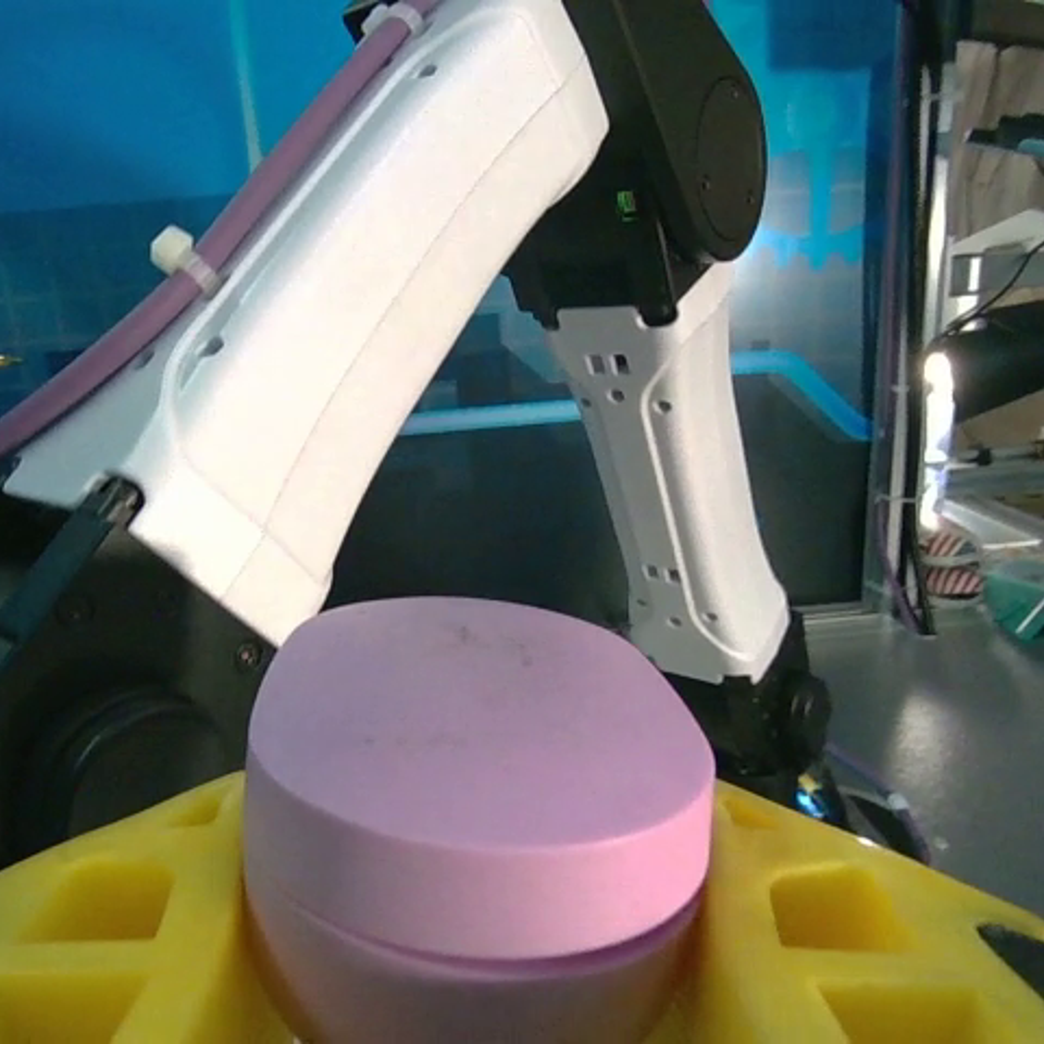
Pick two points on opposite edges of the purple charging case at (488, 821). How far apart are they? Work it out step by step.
Real size ~ 3.8 cm
Edges: (244, 821), (712, 821)
Size in pixels = 712 - 244 = 468 px
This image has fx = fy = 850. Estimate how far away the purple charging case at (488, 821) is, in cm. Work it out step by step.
Distance = focal length * real size / size in pixels = 850 * 3.8 / 468 = 6.9 cm
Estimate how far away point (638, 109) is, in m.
0.24
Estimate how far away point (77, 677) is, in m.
0.14
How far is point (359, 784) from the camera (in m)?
0.07
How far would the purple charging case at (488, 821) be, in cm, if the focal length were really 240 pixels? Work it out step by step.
Distance = focal length * real size / size in pixels = 240 * 3.8 / 468 = 1.9 cm
